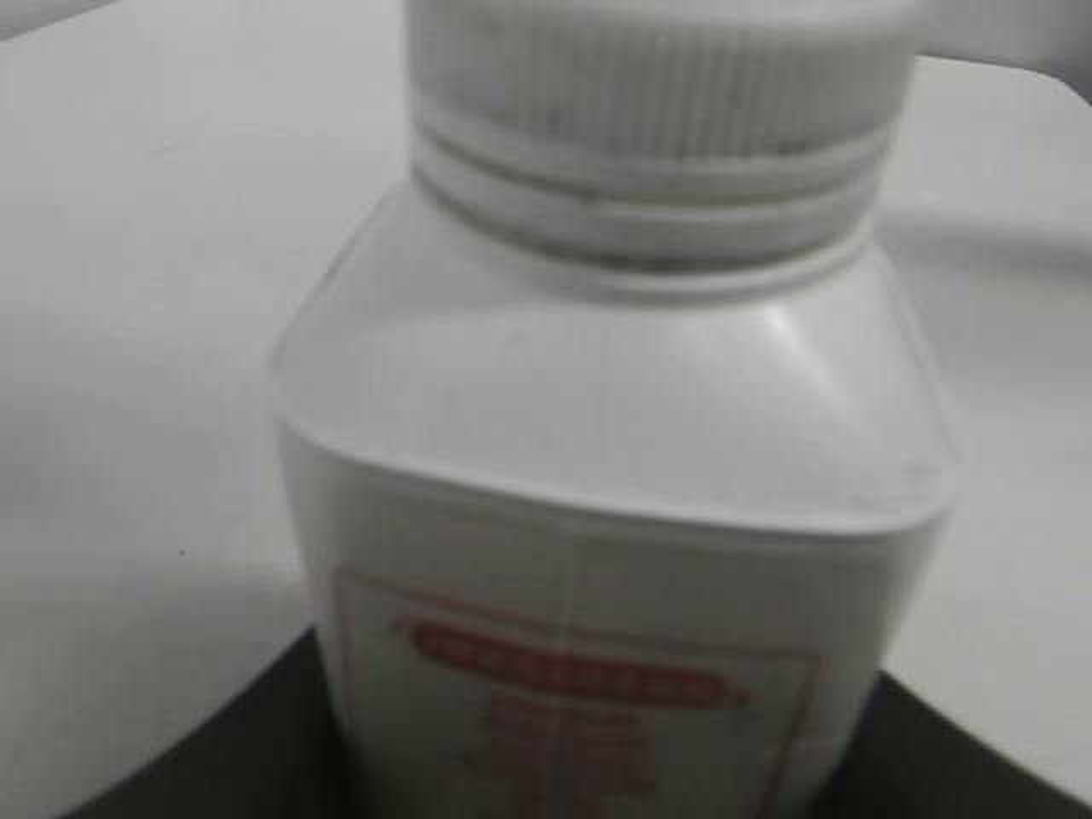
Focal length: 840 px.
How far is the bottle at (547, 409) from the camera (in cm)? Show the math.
Actual span ~ 17.2 cm
Opposite edges: (277, 409), (944, 409)
Apparent span = 944 - 277 = 667 px
Distance = focal length * actual span / apparent span = 840 * 17.2 / 667 = 21.7 cm
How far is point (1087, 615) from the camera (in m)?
0.173
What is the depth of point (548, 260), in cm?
28.1
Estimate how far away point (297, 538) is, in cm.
16.7
